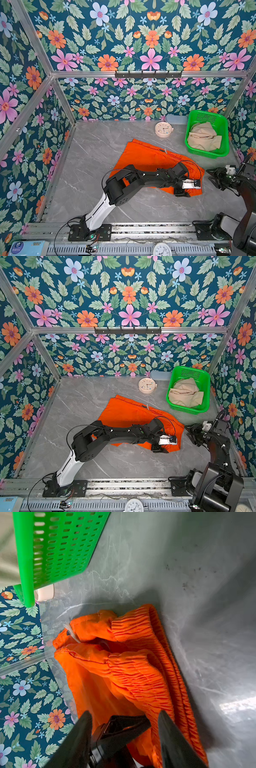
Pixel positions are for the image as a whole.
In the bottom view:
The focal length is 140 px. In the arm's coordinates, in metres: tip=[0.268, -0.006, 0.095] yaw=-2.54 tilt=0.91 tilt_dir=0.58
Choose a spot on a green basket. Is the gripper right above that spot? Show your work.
Green basket: pixel (55, 545)
Going straight down, the gripper lands at: (188, 666)
Error right in the picture ≈ -0.105 m
Error up in the picture ≈ 0.099 m
Picture right, in the arm's axes = (cos(yaw), sin(yaw)) = (cos(-2.54), sin(-2.54)) = (-0.824, -0.566)
Picture up, in the arm's axes = (-sin(yaw), cos(yaw)) = (0.566, -0.824)
Move = error right × picture right + error up × picture up = -0.105 × (-0.824, -0.566) + 0.099 × (0.566, -0.824) = (0.143, -0.022) m
Goal = tip + move = (0.268, -0.006) + (0.143, -0.022) = (0.411, -0.028) m
Length of the move = √(0.143² + (-0.022)²) = 0.145 m
Lined up (within 0.02 m)? 0.145 ≥ 0.02, so no
